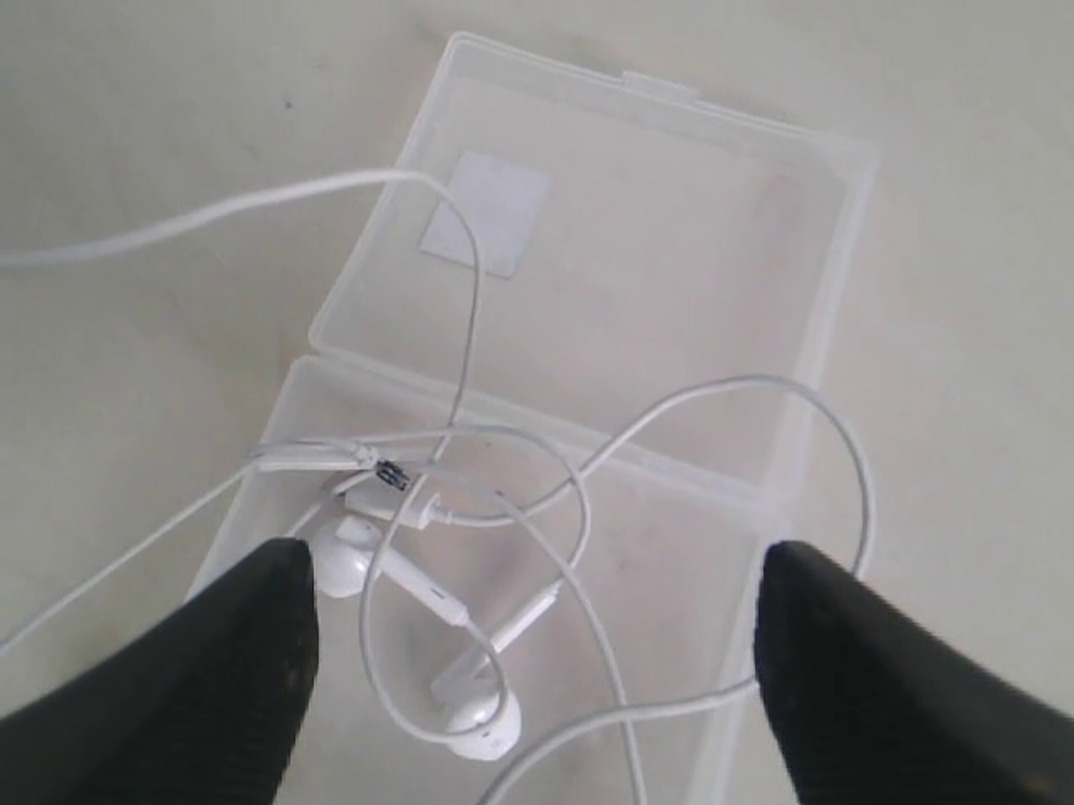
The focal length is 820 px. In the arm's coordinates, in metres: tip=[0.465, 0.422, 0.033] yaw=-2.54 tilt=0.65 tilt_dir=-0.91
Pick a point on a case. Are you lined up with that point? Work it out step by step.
Case: at (672, 252)
Where the gripper would land if lowered straight down: (548, 607)
Offset right in the picture ≈ 0.031 m
Offset up in the picture ≈ 0.086 m
Picture right, in the arm's axes = (cos(yaw), sin(yaw)) = (cos(-2.54), sin(-2.54)) = (-0.824, -0.566)
Picture up, in the arm's axes = (-sin(yaw), cos(yaw)) = (0.566, -0.824)
Move = offset right × picture right + offset up × picture up = 0.031 × (-0.824, -0.566) + 0.086 × (0.566, -0.824) = (0.023, -0.088) m
New position = tip + move = (0.465, 0.422) + (0.023, -0.088) = (0.488, 0.334) m
Distance to move = √(0.023² + (-0.088)²) = 0.091 m
Lined up (within 0.02 m)? 0.091 ≥ 0.02, so no
